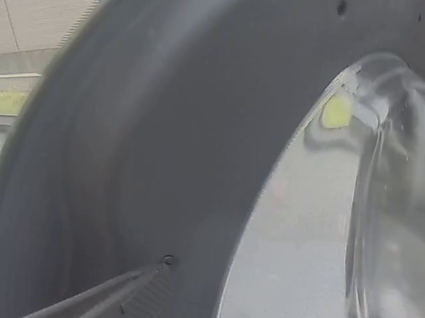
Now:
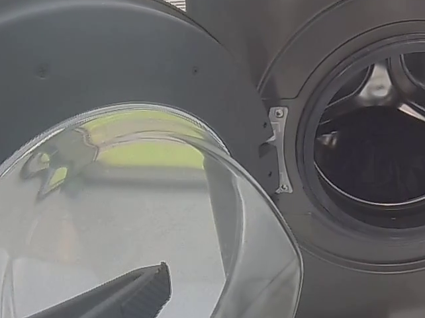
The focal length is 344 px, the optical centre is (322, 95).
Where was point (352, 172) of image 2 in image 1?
out of view
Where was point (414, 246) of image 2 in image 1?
out of view
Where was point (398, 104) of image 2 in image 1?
out of view
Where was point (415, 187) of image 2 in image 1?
out of view
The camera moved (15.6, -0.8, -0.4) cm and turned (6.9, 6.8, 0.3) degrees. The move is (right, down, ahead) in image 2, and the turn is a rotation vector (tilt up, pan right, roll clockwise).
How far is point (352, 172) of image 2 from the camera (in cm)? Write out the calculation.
In image 1: out of view, so can't triangulate
Depth ≈ 64.9 cm
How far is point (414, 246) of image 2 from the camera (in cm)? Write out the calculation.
In image 1: out of view, so can't triangulate
Depth ≈ 53.1 cm
